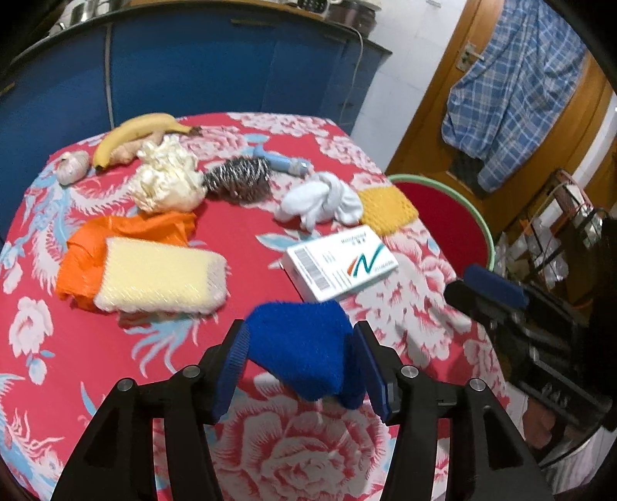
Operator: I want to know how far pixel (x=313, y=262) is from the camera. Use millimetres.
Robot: 175
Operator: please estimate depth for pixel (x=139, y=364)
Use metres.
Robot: 0.118
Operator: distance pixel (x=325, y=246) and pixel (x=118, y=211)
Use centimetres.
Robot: 20.6
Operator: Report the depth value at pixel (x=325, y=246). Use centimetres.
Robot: 18.6
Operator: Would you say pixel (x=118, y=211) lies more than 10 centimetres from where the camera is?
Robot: Yes
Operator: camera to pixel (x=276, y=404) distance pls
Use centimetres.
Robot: 12.9
